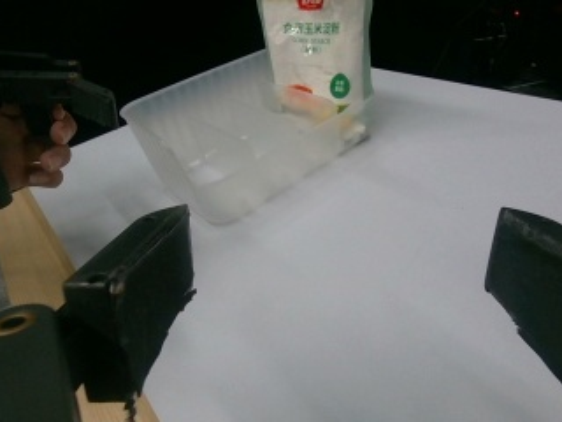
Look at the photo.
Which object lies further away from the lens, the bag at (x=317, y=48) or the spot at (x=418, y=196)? bag at (x=317, y=48)
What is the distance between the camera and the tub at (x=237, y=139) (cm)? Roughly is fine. 34
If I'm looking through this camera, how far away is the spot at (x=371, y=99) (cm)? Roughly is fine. 40
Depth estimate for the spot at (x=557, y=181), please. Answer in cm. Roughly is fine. 31
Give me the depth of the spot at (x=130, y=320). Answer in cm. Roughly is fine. 7
